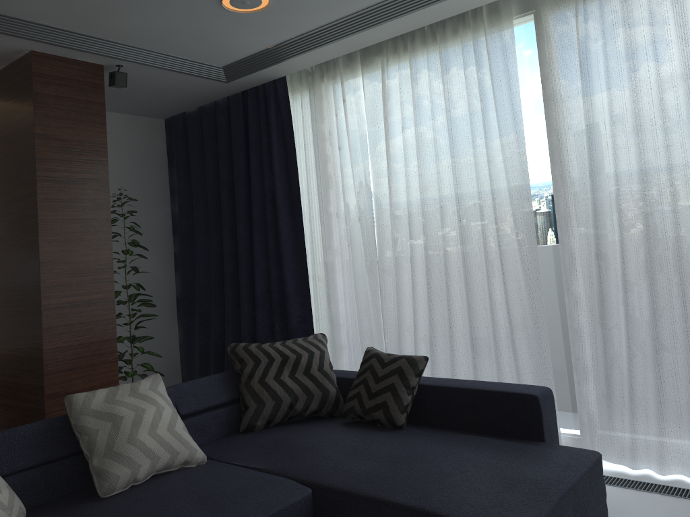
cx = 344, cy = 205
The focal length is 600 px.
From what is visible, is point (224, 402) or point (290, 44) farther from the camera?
point (290, 44)

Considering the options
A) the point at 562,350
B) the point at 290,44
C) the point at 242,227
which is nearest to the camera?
the point at 562,350

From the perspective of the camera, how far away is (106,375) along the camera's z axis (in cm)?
367

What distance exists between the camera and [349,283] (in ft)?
13.7

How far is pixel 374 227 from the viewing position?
13.2ft

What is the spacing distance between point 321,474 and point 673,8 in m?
2.65

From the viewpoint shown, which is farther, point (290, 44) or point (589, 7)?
point (290, 44)

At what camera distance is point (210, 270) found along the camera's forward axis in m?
5.04

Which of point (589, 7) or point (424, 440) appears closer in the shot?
point (424, 440)

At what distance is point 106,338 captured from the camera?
3696mm

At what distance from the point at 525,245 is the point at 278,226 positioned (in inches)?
74.2

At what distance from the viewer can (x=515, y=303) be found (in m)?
3.39

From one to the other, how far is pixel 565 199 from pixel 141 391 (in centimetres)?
231

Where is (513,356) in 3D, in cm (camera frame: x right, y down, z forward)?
(96, 86, 337)

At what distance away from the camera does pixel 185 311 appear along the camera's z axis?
522 cm

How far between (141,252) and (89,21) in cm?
238

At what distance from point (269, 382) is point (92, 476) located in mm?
1013

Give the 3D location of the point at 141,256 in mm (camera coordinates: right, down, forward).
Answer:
(-1550, 386, 4527)

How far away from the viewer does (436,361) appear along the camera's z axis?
370 cm

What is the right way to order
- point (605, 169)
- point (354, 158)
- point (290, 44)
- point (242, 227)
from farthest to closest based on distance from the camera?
1. point (242, 227)
2. point (354, 158)
3. point (290, 44)
4. point (605, 169)

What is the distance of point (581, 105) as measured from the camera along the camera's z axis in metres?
3.17

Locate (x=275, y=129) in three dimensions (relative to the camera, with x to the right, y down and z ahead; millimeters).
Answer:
(-527, -579, 4542)

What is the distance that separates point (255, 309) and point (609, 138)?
9.53 ft
